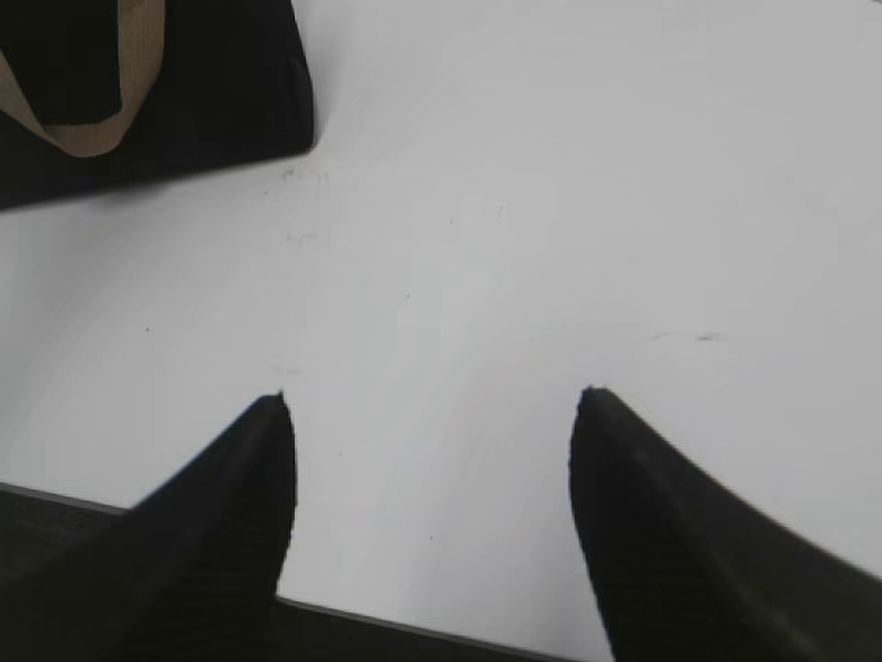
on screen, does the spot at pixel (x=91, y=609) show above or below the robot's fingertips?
The spot at pixel (x=91, y=609) appears below the robot's fingertips in the photo.
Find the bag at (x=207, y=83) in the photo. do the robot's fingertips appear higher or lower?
The robot's fingertips are lower in the photo.
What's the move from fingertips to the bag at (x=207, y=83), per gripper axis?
13.5cm left, 2.4cm up and 34.4cm forward, gripper frame.
